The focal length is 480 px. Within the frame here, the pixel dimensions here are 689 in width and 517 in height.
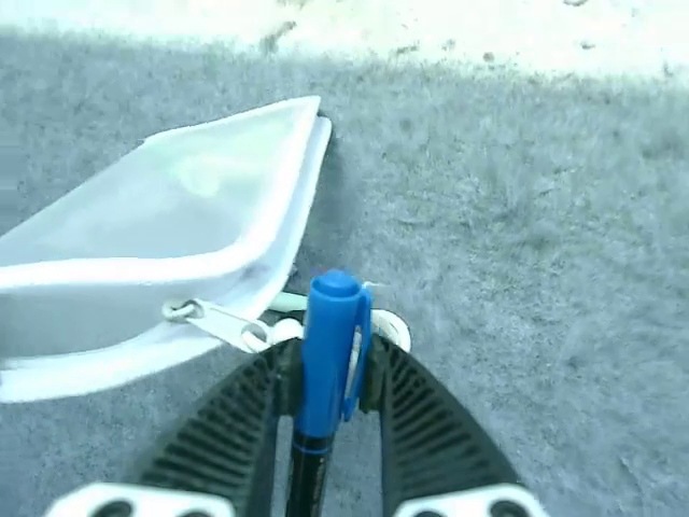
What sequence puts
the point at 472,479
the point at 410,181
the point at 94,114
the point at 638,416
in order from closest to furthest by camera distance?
the point at 472,479, the point at 638,416, the point at 410,181, the point at 94,114

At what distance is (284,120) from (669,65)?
0.218 meters

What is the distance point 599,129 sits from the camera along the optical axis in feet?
0.858

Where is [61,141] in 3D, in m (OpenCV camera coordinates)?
(-0.242, -0.096, 0.399)

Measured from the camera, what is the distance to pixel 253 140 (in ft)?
1.029

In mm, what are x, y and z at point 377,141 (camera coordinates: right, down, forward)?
(12, -74, 305)

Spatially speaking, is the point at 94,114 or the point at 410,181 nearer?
the point at 410,181

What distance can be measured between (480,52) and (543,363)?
18.2 cm

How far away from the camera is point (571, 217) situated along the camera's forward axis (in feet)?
0.857

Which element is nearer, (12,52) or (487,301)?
(487,301)

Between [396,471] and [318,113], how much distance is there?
0.272 meters

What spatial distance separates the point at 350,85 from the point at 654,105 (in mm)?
173

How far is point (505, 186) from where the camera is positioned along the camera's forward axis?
27.5cm

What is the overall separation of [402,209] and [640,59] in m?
0.149

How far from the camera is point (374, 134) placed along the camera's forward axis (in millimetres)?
306

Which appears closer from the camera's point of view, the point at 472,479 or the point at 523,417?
the point at 472,479

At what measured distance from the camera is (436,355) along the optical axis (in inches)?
10.91

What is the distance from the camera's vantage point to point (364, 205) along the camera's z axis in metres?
0.303

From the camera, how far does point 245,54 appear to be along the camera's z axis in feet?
1.131

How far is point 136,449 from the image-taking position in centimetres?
34.2

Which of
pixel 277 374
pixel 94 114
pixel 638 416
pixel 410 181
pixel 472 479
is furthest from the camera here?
pixel 94 114

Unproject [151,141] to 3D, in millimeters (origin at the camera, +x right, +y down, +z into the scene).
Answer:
(-152, -87, 359)

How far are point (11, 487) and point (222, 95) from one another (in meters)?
0.348
